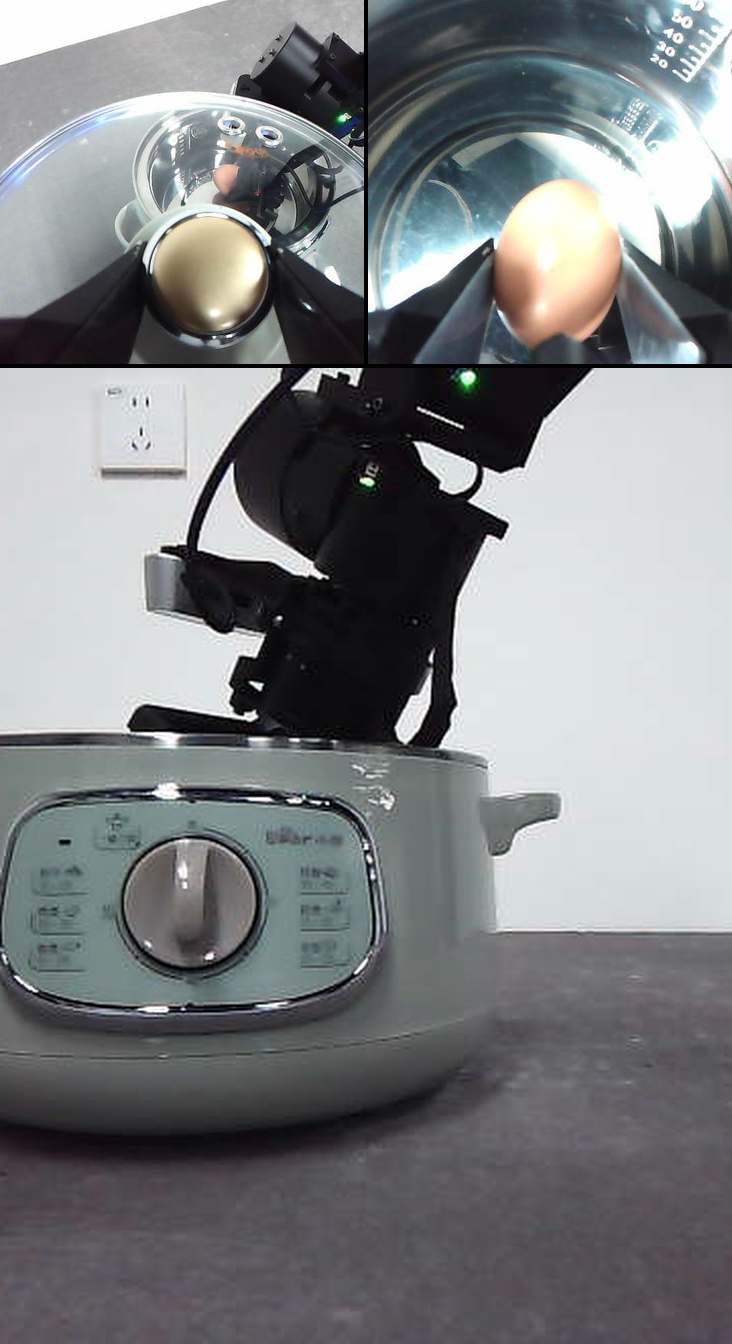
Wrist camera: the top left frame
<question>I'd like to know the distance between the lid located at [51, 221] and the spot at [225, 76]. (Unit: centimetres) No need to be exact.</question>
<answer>I'd say 44 centimetres.</answer>
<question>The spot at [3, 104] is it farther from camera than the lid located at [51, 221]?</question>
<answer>yes</answer>
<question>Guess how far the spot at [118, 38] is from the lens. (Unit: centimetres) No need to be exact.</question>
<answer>It's about 80 centimetres away.</answer>
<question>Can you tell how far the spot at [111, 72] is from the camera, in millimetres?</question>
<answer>About 730 millimetres.</answer>
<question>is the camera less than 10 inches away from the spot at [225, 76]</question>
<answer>no</answer>
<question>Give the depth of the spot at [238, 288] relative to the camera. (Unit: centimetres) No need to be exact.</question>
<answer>The camera is 10 centimetres from the spot at [238, 288].</answer>
